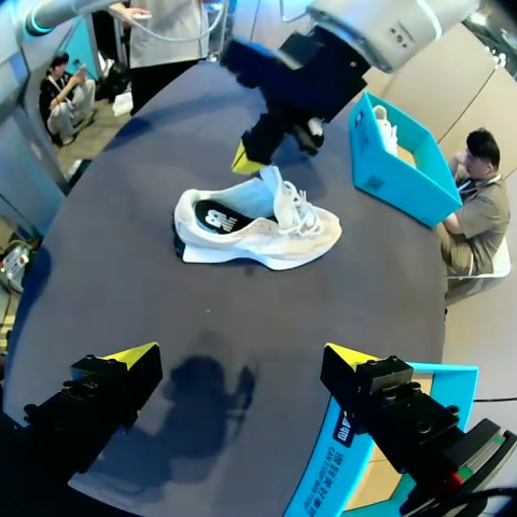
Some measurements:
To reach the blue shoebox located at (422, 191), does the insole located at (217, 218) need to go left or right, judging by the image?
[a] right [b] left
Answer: a
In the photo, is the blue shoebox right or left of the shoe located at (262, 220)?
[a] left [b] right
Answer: b
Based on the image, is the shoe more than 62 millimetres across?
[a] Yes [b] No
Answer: a
